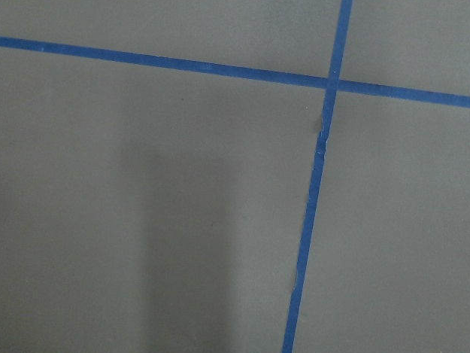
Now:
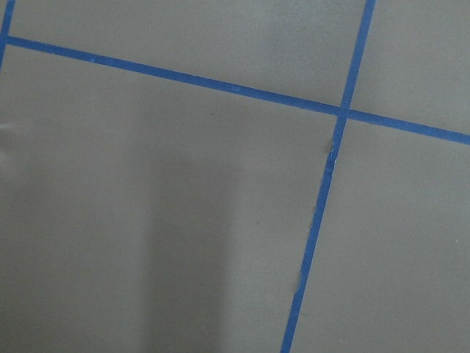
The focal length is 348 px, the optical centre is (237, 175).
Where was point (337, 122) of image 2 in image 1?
[326, 96]
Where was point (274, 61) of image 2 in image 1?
[248, 31]
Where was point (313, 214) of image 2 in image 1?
[306, 204]
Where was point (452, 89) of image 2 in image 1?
[458, 45]
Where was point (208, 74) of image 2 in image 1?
[174, 54]
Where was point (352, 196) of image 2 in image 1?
[349, 180]
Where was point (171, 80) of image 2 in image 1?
[132, 64]
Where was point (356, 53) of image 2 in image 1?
[343, 13]
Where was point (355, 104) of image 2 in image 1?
[345, 74]
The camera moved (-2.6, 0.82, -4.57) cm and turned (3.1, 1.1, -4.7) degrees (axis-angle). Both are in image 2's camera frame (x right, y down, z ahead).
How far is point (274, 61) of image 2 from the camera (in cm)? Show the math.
Same point in image 1: (248, 31)
Lens distortion: small
With the camera's turn undone = (248, 31) rotated by (-3.1, -1.1, 4.7) degrees = (252, 54)
Shift in x = 252 - 274 = -22 px
Pixels from centre = 252 - 237 = 15 px
Depth = (focal length · move right - pixels from centre · move ahead) / shift = (348 · (-2.6) - 15 · (-4.57)) / (-22) = (-904.8 - (-68.55)) / (-22) = -836.25 / (-22) = 38.0 cm
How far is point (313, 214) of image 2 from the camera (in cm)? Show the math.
Same point in image 1: (306, 204)
Lens distortion: small
With the camera's turn undone = (306, 204) rotated by (-3.1, -1.1, 4.7) degrees = (296, 228)
Shift in x = 296 - 313 = -17 px
Pixels from centre = 296 - 237 = 59 px
Depth = (focal length · move right - pixels from centre · move ahead) / shift = (348 · (-2.6) - 59 · (-4.57)) / (-17) = (-904.8 - (-269.63)) / (-17) = -635.17 / (-17) = 37.4 cm
